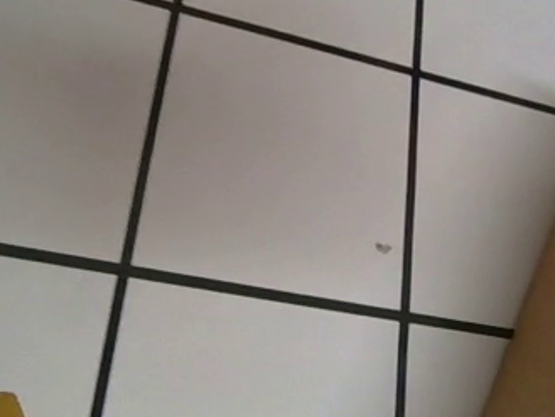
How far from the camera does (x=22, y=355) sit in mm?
202

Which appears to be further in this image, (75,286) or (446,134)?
(446,134)

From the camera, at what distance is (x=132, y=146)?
9.01 inches

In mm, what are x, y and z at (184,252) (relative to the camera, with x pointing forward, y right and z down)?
(224, -31, 14)

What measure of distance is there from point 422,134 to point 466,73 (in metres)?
0.04

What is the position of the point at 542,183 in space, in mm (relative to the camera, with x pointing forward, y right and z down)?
(274, 111, -11)

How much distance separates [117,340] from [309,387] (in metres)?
0.07

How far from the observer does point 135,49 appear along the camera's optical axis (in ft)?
0.78

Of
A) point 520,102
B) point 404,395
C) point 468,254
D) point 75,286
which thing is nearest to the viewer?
point 75,286

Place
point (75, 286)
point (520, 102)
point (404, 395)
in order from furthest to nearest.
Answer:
point (520, 102) → point (404, 395) → point (75, 286)

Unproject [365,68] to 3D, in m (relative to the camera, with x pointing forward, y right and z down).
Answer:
(0.265, 0.035, -0.056)

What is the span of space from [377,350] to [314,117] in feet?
0.29

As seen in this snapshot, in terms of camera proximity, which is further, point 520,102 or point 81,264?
point 520,102

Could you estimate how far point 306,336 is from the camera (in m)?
0.23

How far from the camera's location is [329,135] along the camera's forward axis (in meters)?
0.25

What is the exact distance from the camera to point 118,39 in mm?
238

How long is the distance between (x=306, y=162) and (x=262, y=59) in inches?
1.71

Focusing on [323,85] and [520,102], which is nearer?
[323,85]

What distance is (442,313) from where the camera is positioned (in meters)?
0.24

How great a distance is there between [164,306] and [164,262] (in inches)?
0.56

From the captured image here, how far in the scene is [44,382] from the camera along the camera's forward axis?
20.2 cm

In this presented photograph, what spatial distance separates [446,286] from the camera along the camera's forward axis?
0.815 ft

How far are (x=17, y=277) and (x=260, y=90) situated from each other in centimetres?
10.6
